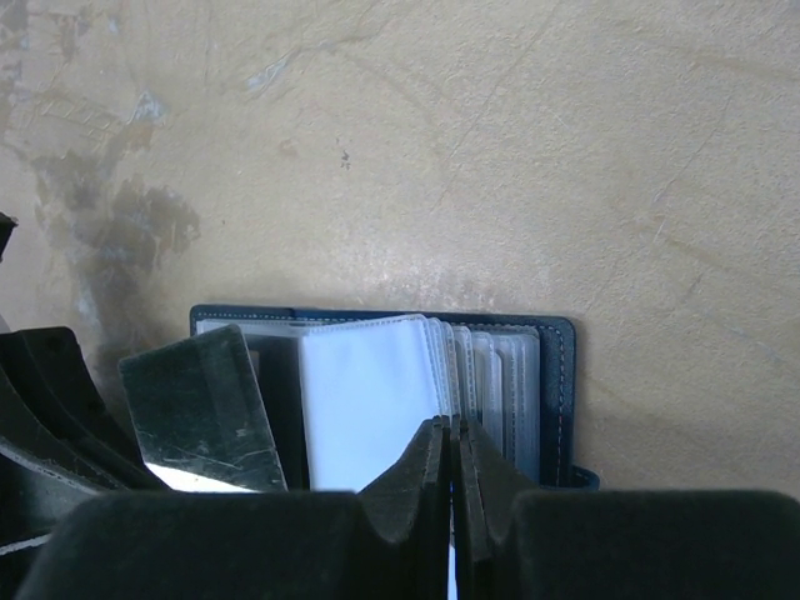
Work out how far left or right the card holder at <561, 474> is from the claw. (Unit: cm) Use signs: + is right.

3.2

